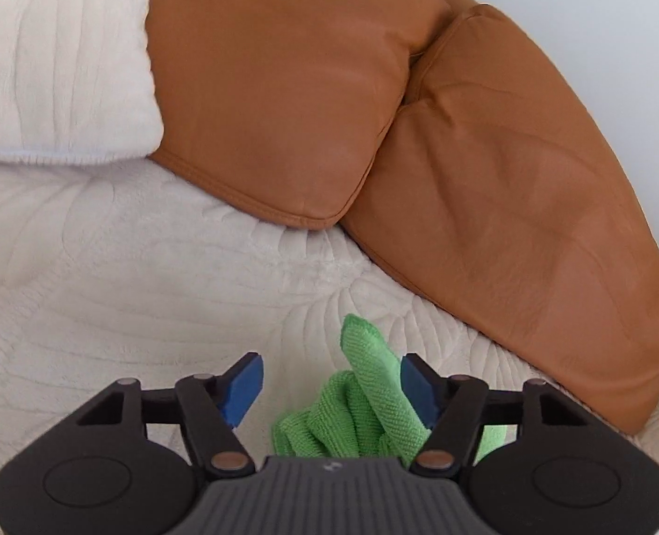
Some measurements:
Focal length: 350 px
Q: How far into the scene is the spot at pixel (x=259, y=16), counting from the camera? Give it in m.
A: 0.276
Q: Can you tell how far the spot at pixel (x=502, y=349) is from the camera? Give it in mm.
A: 395
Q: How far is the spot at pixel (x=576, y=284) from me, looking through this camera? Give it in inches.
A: 15.8
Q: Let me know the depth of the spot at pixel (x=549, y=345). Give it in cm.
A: 40.6
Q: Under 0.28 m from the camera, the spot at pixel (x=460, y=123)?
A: no
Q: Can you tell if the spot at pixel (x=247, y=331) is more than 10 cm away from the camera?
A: yes
